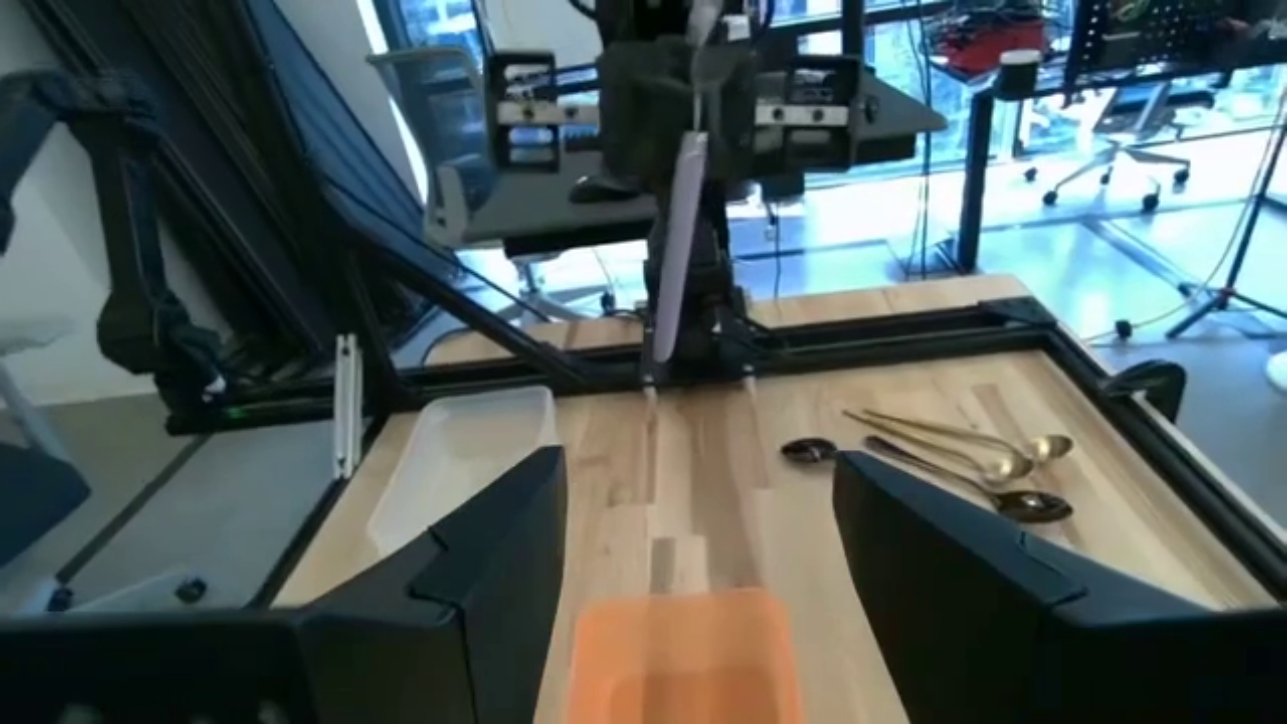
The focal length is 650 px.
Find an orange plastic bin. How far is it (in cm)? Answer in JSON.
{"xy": [680, 656], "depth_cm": 43.3}
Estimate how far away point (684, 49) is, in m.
0.305
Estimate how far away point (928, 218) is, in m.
2.955
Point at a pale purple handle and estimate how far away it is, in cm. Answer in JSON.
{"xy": [690, 163], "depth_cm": 25.6}
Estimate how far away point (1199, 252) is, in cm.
249.1
